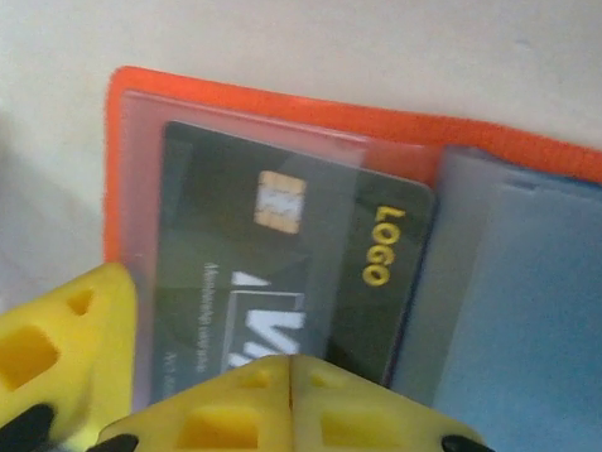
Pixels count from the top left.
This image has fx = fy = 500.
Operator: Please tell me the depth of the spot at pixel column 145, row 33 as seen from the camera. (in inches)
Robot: 4.8 in
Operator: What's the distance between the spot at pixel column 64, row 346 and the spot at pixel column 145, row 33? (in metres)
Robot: 0.079 m
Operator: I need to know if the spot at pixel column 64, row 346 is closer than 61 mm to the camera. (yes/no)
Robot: no
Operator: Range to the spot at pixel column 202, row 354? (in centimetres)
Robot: 10.8 cm
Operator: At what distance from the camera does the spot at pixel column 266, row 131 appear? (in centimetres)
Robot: 9.3 cm
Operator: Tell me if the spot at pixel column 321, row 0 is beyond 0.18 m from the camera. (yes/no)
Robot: no
